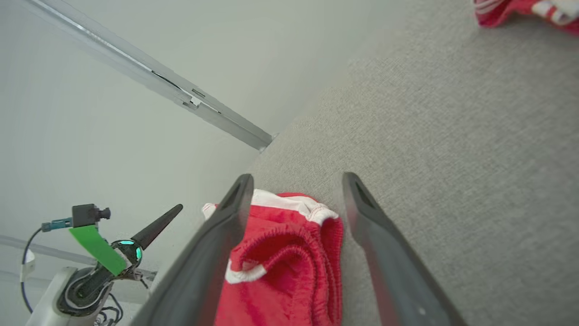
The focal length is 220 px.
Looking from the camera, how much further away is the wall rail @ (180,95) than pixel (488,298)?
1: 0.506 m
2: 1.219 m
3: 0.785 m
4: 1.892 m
1: 0.506 m
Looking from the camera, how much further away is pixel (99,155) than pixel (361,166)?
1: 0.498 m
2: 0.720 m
1: 0.498 m
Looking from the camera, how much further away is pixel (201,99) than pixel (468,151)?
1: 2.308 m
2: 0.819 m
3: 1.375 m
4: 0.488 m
4: 0.488 m
